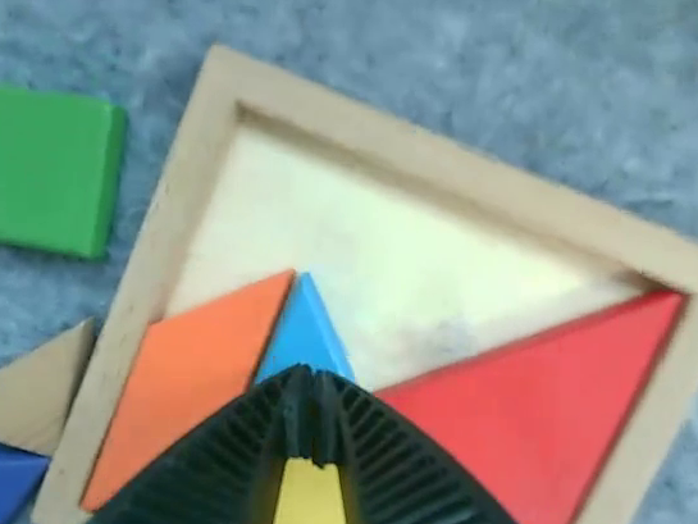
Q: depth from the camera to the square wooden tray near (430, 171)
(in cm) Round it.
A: 12 centimetres
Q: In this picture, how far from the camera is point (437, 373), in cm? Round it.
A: 13 centimetres
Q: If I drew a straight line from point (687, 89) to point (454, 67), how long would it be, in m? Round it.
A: 0.05 metres
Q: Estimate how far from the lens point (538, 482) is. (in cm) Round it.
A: 12 centimetres
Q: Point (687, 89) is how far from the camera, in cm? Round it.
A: 12 centimetres
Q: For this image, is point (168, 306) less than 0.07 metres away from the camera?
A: no
